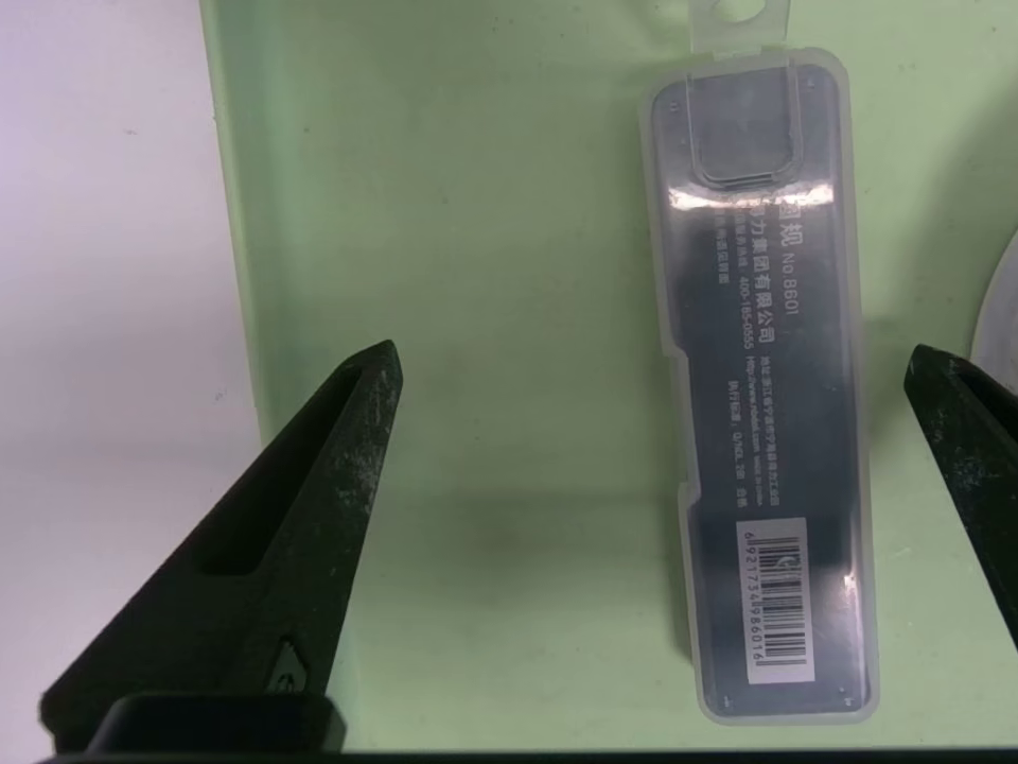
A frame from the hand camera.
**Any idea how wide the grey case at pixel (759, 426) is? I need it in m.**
0.032 m.

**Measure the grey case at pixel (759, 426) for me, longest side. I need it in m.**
0.124 m.

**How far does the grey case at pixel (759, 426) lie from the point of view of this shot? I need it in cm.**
12.5 cm.

